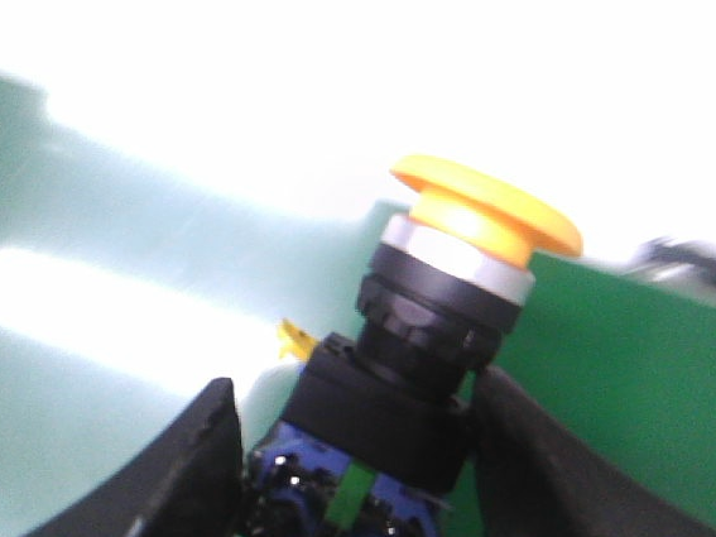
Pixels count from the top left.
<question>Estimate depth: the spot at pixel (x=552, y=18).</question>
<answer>31.7 centimeters</answer>
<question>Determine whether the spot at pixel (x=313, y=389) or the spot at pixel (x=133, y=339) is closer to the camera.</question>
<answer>the spot at pixel (x=313, y=389)</answer>
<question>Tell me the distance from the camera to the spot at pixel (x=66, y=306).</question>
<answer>20.7 centimeters</answer>
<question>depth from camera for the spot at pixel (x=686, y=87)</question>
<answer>32.1 centimeters</answer>
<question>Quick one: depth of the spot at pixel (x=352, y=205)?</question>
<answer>22.2 centimeters</answer>
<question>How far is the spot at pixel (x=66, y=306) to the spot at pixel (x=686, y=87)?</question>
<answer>30.7 centimeters</answer>
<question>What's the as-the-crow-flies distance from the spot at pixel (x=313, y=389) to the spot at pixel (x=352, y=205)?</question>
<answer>12.4 centimeters</answer>
